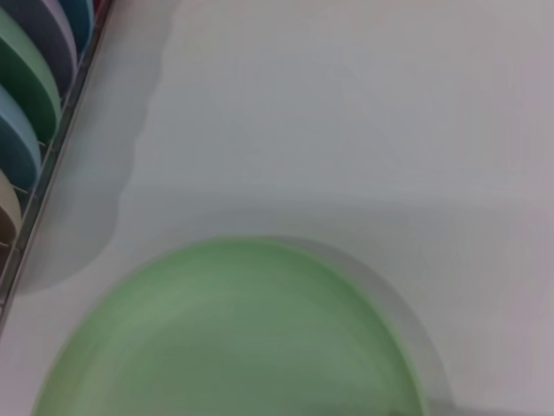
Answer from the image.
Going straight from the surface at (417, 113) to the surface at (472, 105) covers 3.1 cm.
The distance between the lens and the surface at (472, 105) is 31.9 cm.
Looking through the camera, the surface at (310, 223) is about 32.4 cm away.
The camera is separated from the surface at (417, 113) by 32.8 cm.
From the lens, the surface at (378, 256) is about 30.4 cm away.
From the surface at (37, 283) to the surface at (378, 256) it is 23.2 cm.
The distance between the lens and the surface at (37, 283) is 37.1 cm.
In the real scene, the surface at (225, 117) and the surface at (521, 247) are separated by 20.3 cm, point to point.
